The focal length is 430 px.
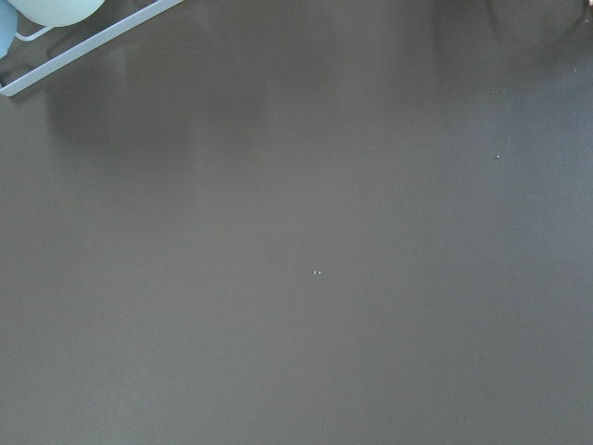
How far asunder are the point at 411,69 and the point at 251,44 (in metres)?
0.133

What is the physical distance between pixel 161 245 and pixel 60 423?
176 mm

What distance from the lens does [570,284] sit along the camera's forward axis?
352 millimetres

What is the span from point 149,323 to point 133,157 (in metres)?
0.140

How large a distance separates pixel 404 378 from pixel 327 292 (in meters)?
0.096

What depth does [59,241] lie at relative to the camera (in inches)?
14.29

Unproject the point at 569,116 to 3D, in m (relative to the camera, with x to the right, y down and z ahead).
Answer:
(0.222, -0.089, 0.350)

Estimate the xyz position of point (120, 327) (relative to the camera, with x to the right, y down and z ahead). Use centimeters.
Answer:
(-14.8, 8.6, 36.3)

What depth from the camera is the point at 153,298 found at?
36.2 cm

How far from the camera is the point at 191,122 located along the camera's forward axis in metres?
0.358

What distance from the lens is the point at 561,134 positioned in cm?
35.0

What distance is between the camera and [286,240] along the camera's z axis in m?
0.358

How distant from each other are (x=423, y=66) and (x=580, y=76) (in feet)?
0.418

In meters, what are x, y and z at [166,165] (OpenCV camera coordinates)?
(-0.109, -0.050, 0.360)

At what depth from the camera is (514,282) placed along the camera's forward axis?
35.3cm

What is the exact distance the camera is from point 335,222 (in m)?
0.356

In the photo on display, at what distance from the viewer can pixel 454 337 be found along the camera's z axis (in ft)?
1.166

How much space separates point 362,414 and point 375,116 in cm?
24.7
